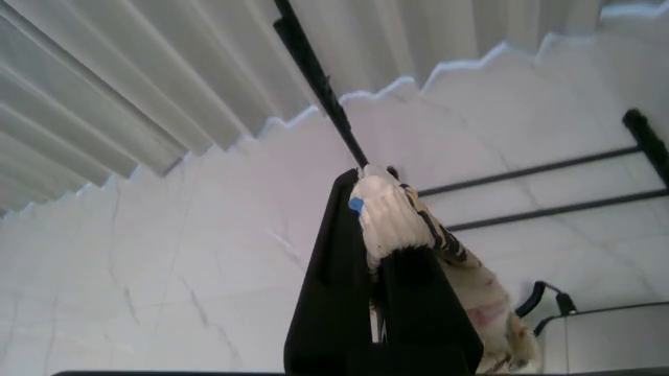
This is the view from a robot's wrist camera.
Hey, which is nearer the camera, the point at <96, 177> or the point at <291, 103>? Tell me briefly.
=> The point at <291, 103> is in front.
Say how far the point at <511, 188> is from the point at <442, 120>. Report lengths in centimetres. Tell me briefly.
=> Estimated: 37 centimeters.
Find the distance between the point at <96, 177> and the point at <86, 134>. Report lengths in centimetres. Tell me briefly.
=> It's about 35 centimeters.
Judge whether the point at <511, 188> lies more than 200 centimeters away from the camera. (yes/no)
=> No
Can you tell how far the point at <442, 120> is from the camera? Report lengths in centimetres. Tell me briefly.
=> 125 centimeters.
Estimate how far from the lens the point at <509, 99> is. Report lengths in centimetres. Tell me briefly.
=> 119 centimeters, roughly.
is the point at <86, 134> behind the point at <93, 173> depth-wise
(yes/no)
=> No
